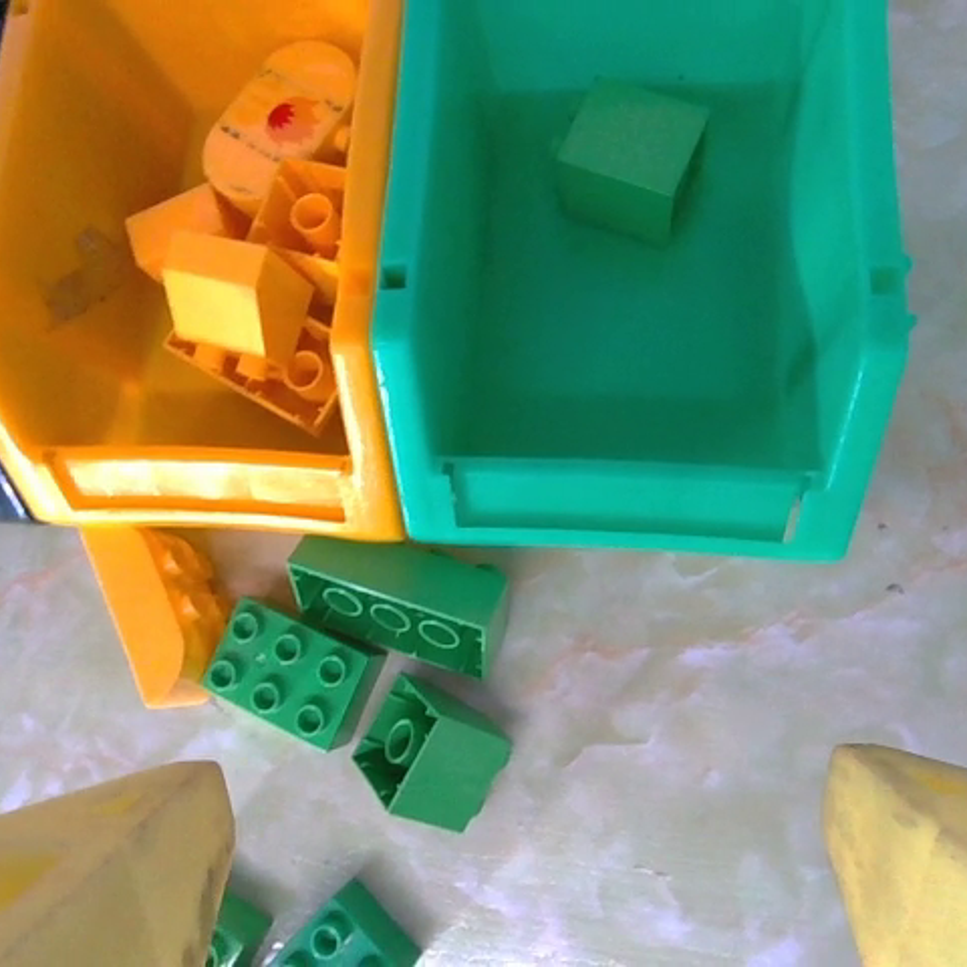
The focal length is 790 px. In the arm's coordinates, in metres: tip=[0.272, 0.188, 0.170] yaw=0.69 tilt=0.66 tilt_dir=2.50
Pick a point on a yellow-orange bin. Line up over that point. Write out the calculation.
Yellow-orange bin: at (87, 71)
Going straight down, the gripper lands at: (616, 701)
Offset right in the image ≈ -0.152 m
Offset up in the image ≈ 0.198 m
Image right, in the arm's axes = (cos(yaw), sin(yaw)) = (cos(0.69), sin(0.69)) = (0.771, 0.637)
Image up, in the arm's axes = (-sin(yaw), cos(yaw)) = (-0.637, 0.771)
Move = offset right · image right + offset up · image up = -0.152 · (0.771, 0.637) + 0.198 · (-0.637, 0.771) = (-0.243, 0.056) m
Goal = tip + move = (0.272, 0.188) + (-0.243, 0.056) = (0.029, 0.244) m
Distance to move = √((-0.243)² + 0.056²) = 0.249 m
Lined up to begin with (within 0.02 m)? 0.249 ≥ 0.02, so no
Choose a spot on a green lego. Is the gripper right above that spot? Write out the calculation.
Green lego: at (629, 152)
Going straight down, the gripper lands at: (616, 701)
Offset right in the image ≈ 0.015 m
Offset up in the image ≈ 0.164 m
Image right, in the arm's axes = (cos(yaw), sin(yaw)) = (cos(0.69), sin(0.69)) = (0.771, 0.637)
Image up, in the arm's axes = (-sin(yaw), cos(yaw)) = (-0.637, 0.771)
Move = offset right · image right + offset up · image up = 0.015 · (0.771, 0.637) + 0.164 · (-0.637, 0.771) = (-0.093, 0.136) m
Goal = tip + move = (0.272, 0.188) + (-0.093, 0.136) = (0.179, 0.324) m
Distance to move = √((-0.093)² + 0.136²) = 0.165 m
Lined up (within 0.02 m)? 0.165 ≥ 0.02, so no
